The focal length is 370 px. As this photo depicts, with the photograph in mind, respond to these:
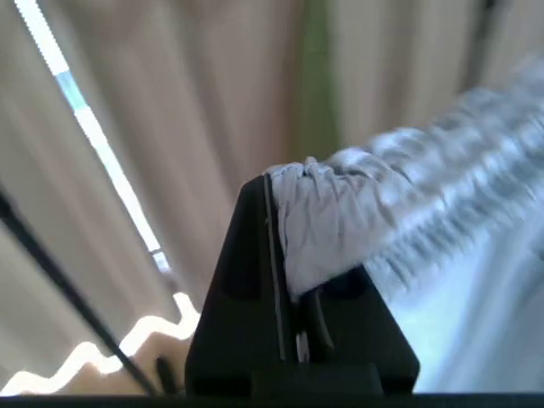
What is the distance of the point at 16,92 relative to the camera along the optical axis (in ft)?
1.61

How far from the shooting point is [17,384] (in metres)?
0.68

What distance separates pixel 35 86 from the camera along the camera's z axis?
50.1 centimetres

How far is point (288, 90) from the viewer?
812mm

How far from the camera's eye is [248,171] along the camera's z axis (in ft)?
2.77

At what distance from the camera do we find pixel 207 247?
858 millimetres
